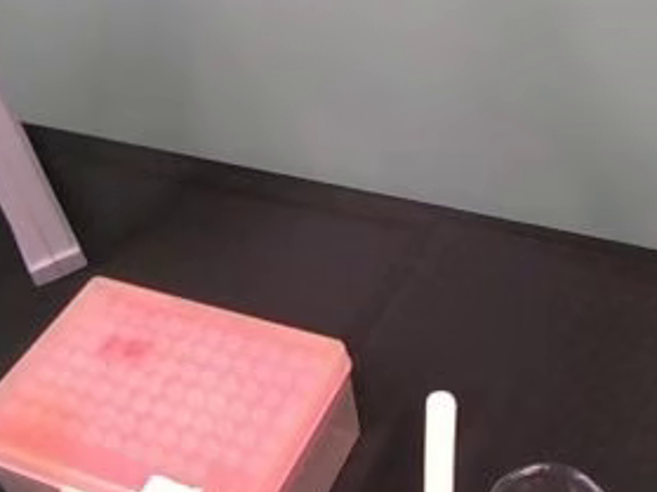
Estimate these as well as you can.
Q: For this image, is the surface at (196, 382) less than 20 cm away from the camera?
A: No.
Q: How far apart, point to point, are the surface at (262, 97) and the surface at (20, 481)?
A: 58.6 cm.
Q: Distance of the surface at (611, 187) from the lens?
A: 76.0 cm.
